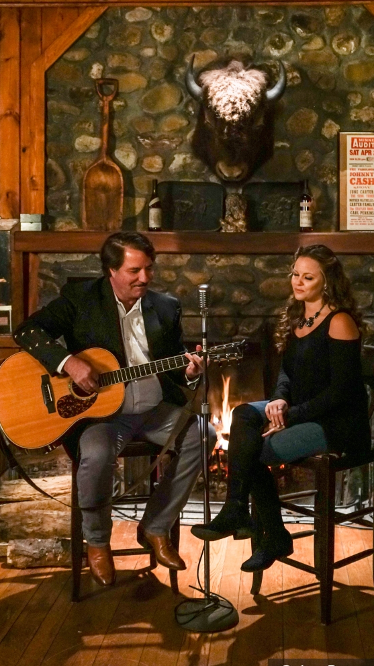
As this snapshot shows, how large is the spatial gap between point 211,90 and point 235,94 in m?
0.13

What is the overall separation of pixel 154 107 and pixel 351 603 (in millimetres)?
2758

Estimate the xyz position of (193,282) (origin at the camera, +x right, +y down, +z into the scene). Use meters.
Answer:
(0.04, -0.28, 4.00)

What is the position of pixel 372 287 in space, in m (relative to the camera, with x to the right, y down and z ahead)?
(1.00, -0.25, 3.93)

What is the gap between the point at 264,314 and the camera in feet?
13.1

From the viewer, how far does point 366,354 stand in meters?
3.55

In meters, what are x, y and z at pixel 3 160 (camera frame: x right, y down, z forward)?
(-1.04, -0.98, 4.15)

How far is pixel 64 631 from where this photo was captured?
2.49 meters

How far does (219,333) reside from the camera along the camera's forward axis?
4042mm

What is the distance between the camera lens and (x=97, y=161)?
160 inches

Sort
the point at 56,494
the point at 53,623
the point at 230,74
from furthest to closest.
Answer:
the point at 230,74
the point at 56,494
the point at 53,623

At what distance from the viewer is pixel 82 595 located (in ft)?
9.21

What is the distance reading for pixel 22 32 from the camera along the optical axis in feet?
13.5

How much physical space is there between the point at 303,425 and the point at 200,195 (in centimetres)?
180

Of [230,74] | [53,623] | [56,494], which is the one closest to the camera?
[53,623]

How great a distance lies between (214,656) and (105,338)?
4.17 ft

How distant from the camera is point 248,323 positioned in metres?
4.03

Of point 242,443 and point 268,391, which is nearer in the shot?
point 242,443

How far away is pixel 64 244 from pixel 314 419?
1.86 meters

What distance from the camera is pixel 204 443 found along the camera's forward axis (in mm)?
2599

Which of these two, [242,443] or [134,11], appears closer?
[242,443]

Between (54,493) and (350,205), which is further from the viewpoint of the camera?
(350,205)

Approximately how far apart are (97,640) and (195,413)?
94 centimetres
